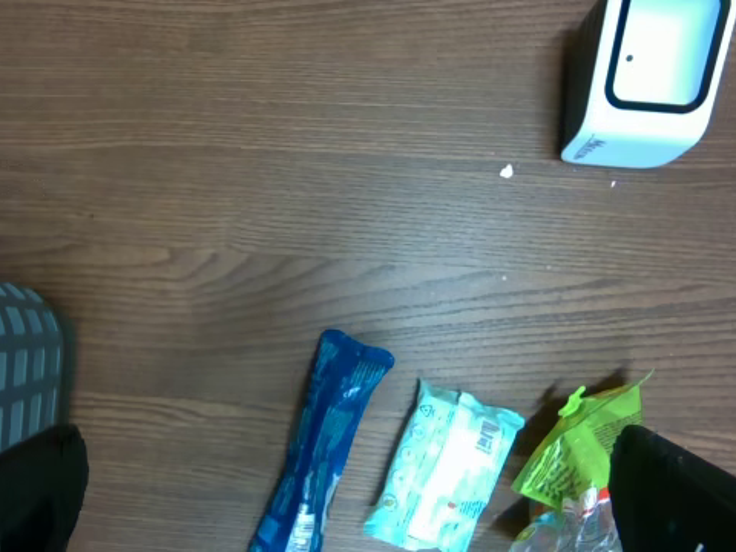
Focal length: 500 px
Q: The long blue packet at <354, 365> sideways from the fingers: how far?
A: Right by 0.010 meters.
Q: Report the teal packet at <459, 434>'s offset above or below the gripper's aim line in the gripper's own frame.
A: Down by 0.198 meters.
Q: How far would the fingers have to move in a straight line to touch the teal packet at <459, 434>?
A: 0.304 meters.
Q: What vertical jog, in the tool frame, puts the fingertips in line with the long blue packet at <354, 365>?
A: Down by 0.154 meters.
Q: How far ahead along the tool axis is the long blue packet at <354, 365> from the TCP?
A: 0.238 meters.
